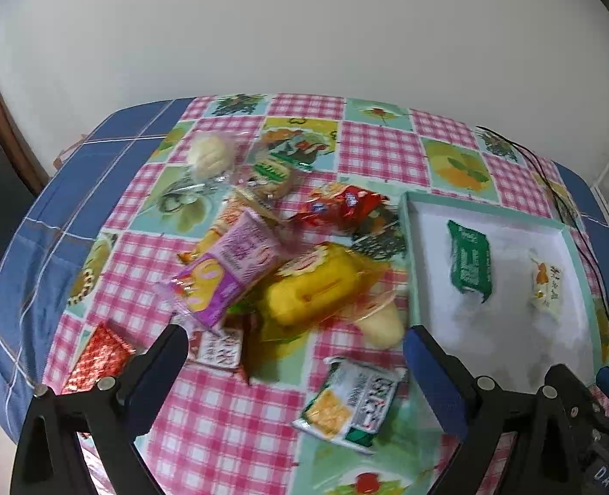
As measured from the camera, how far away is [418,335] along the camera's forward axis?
0.318 ft

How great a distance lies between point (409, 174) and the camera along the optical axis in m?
0.317

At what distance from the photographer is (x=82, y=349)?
190 mm

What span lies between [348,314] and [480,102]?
478mm

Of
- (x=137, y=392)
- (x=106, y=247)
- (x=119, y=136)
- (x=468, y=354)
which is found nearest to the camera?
(x=137, y=392)

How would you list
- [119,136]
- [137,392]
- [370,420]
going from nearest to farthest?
1. [137,392]
2. [370,420]
3. [119,136]

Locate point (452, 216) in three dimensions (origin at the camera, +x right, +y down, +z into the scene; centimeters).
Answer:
(17.4, -3.7, 27.7)

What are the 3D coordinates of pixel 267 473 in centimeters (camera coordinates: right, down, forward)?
(-2.6, 17.0, 14.4)

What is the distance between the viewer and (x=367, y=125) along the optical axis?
37.4 centimetres

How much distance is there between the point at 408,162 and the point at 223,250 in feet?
0.886

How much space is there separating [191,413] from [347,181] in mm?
293

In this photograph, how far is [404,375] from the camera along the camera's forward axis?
19.2 cm

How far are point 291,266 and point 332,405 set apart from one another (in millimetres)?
109

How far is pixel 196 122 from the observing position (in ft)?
1.300

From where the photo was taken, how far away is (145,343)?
0.202 m

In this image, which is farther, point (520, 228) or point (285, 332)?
point (520, 228)

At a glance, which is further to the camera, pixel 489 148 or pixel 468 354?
pixel 489 148

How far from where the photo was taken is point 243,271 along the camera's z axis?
188mm

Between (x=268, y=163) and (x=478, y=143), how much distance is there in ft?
1.215

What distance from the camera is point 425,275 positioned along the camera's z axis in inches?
9.48

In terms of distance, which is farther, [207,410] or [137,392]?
[207,410]

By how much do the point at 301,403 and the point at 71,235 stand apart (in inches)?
14.56

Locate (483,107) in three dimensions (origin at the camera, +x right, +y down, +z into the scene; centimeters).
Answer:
(34.9, -27.2, 37.7)
